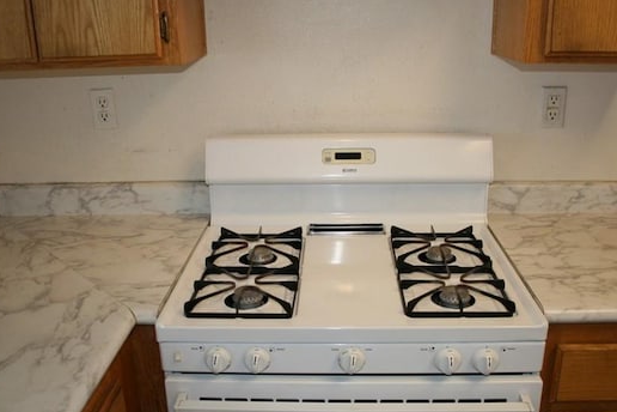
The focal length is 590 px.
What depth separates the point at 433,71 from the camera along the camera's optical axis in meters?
1.73

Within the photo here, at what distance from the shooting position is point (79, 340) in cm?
113

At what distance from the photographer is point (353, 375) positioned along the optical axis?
4.13 feet

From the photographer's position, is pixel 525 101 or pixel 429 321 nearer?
pixel 429 321

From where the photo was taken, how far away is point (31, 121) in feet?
5.97

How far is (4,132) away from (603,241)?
69.7 inches

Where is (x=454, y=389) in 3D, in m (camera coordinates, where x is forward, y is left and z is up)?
(1.25, -0.31, -0.39)

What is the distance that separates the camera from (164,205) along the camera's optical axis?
185 centimetres

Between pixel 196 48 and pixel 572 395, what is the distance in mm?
1272

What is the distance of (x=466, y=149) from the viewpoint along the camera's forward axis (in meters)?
1.66

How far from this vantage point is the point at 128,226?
69.5 inches

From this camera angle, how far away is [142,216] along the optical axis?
185 centimetres

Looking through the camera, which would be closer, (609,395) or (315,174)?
(609,395)

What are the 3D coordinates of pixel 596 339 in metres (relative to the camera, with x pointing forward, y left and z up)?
(1.29, -0.63, -0.29)

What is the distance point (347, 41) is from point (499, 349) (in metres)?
0.95

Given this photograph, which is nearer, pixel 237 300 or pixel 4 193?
pixel 237 300

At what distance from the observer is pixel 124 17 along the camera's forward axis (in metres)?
1.38

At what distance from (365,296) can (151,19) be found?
0.80 m

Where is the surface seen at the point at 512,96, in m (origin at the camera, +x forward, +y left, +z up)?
(1.75, -0.60, 0.32)

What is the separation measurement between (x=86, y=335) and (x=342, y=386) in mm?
529

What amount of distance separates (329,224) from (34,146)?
947 millimetres
